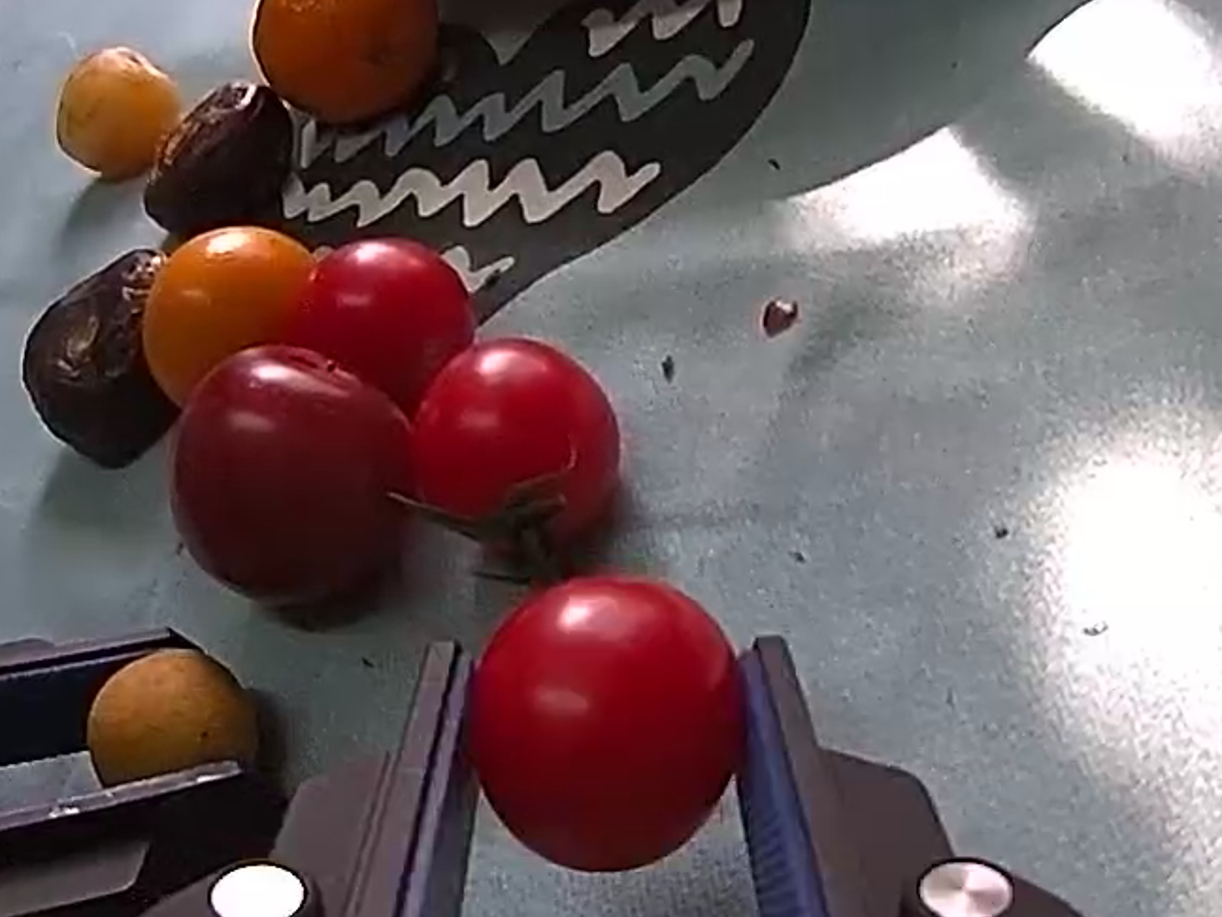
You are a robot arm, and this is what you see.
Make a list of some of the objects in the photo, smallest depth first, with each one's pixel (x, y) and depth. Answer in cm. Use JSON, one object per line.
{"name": "orange fruit", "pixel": [223, 291], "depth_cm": 20.1}
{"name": "dark brown dried fruit", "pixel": [87, 376], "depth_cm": 22.1}
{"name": "dark brown dried fruit", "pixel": [229, 161], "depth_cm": 26.7}
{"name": "orange fruit", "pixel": [117, 110], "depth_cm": 31.0}

